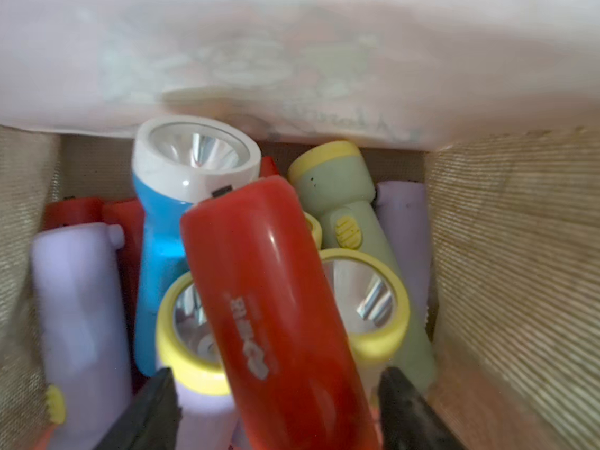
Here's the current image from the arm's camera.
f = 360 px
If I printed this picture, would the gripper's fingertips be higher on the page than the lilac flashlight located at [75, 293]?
Nope
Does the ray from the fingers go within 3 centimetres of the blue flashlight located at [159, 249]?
Nope
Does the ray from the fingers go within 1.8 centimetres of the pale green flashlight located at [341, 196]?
Nope
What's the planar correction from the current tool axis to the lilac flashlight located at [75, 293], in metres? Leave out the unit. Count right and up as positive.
-0.094, -0.033
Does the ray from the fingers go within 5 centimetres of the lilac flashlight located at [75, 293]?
Nope
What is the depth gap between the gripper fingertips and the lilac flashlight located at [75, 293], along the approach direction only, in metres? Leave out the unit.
0.064
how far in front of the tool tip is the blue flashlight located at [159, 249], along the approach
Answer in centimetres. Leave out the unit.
5.1
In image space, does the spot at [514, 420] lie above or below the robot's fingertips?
Below
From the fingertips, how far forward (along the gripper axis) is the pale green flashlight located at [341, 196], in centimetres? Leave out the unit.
10.0
